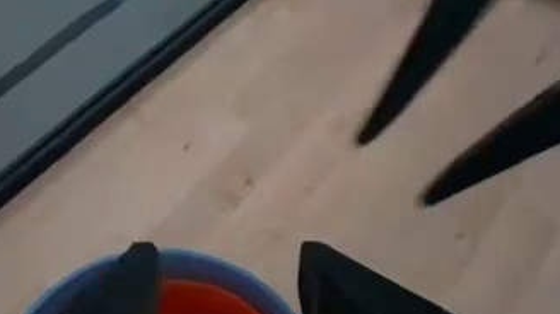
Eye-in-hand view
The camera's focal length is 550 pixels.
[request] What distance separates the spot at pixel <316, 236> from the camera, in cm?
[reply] approx. 46.2 cm
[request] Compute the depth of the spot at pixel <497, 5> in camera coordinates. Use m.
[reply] approx. 0.660 m
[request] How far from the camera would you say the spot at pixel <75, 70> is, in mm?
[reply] approx. 1654 mm
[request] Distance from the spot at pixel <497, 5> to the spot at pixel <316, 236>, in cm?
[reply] approx. 36.8 cm
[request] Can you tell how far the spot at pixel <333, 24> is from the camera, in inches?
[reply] approx. 25.1 in
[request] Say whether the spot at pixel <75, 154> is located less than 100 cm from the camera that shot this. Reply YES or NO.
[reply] YES
